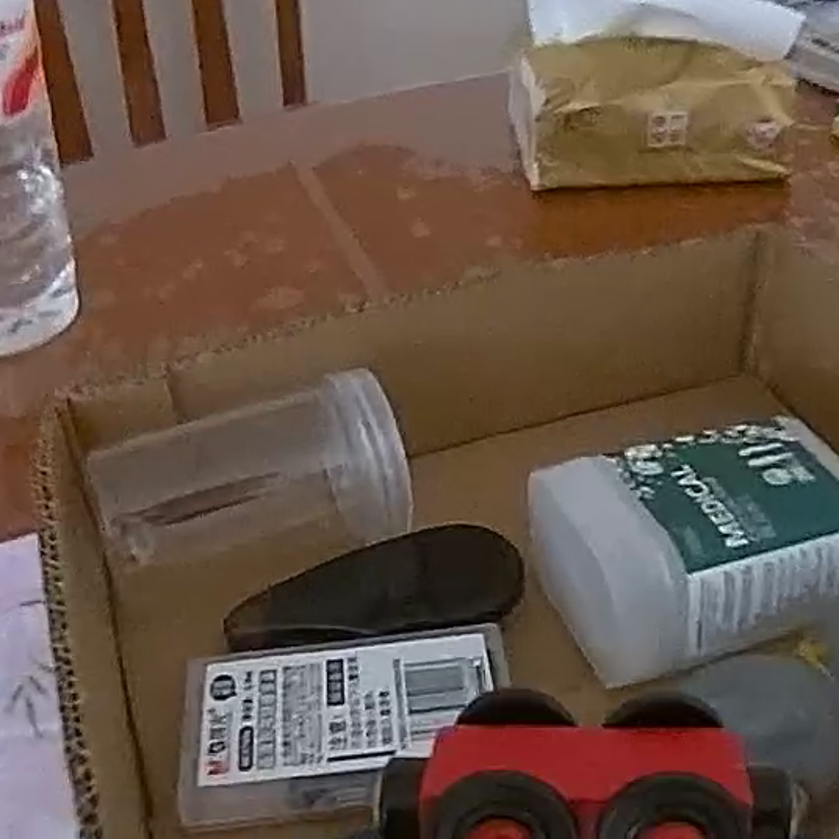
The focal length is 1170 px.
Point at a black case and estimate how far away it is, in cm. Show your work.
Location: (381, 587)
Endpoints: (240, 603), (524, 568)
Apparent span = √((524 - 240)² + (603 - 568)²) = 286 px
Physical span ≈ 8.1 cm
Depth = focal length · physical span / apparent span = 1170 · 8.1 / 286 = 33.1 cm
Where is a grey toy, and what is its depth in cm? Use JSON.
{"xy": [795, 706], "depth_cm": 25.5}
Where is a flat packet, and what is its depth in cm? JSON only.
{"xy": [338, 719], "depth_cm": 28.6}
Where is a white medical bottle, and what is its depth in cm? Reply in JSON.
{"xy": [706, 532], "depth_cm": 29.2}
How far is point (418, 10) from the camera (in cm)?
119.7
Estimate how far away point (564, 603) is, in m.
0.32
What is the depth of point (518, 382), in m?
0.38
